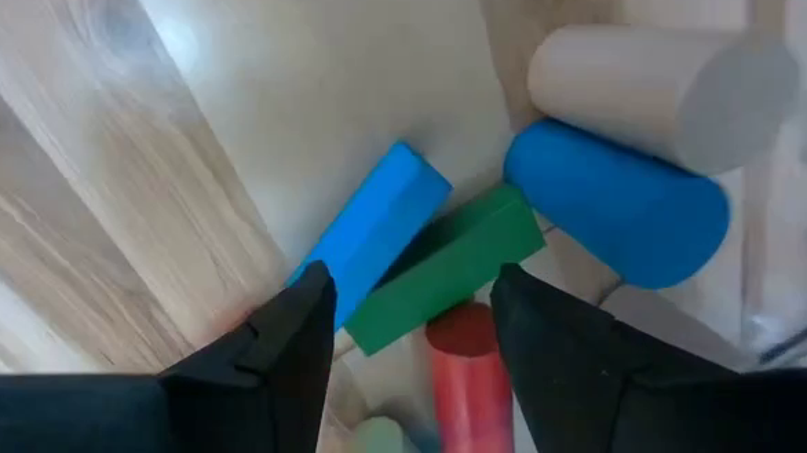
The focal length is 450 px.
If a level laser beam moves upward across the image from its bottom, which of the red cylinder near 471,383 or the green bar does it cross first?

the red cylinder

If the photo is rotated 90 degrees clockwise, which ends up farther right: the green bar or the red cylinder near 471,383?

the green bar

